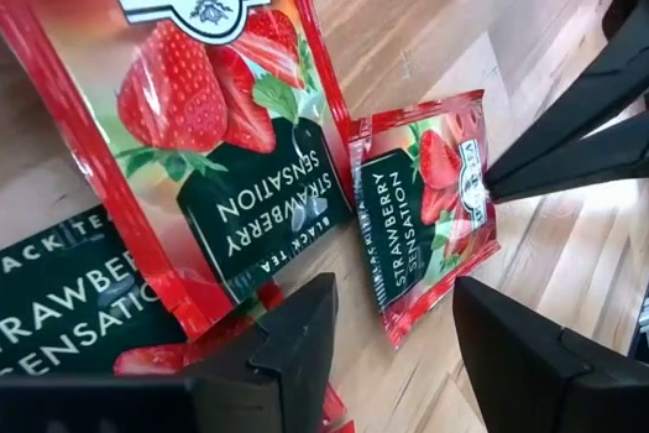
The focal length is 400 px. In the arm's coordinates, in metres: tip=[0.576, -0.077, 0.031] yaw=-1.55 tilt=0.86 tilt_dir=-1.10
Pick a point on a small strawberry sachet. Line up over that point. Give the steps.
Small strawberry sachet: pixel (423, 203)
Where the gripper would land: (377, 292)
Gap right in the image ≈ 0.016 m
Gap up in the image ≈ 0.026 m
Image right, in the arm's axes = (cos(yaw), sin(yaw)) = (cos(-1.55), sin(-1.55)) = (0.021, -1.000)
Image up, in the arm's axes = (-sin(yaw), cos(yaw)) = (1.000, 0.021)
Move = gap right × image right + gap up × image up = 0.016 × (0.021, -1.000) + 0.026 × (1.000, 0.021) = (0.026, -0.015) m
Goal = tip + move = (0.576, -0.077) + (0.026, -0.015) = (0.602, -0.092) m
Distance to move = √(0.026² + (-0.015)²) = 0.030 m
Lined up to begin with (within 0.02 m)? 0.030 ≥ 0.02, so no
